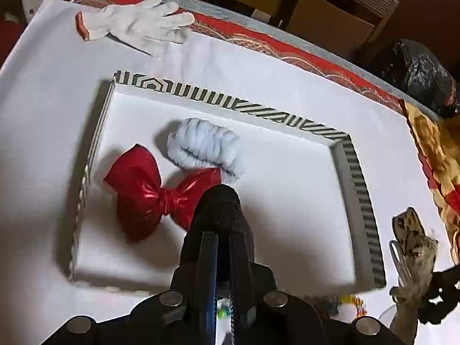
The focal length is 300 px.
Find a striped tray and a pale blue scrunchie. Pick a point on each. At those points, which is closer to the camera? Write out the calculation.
Striped tray: at (277, 172), depth ≈ 35.7 cm
Pale blue scrunchie: at (199, 144), depth ≈ 28.6 cm
Comparison: 28.6 < 35.7
Answer: pale blue scrunchie
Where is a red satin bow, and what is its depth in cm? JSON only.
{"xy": [135, 177], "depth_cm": 24.6}
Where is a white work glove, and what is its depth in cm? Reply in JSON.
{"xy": [146, 26], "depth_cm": 40.1}
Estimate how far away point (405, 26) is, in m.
0.985
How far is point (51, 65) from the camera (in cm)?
31.1
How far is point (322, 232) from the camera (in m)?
0.338
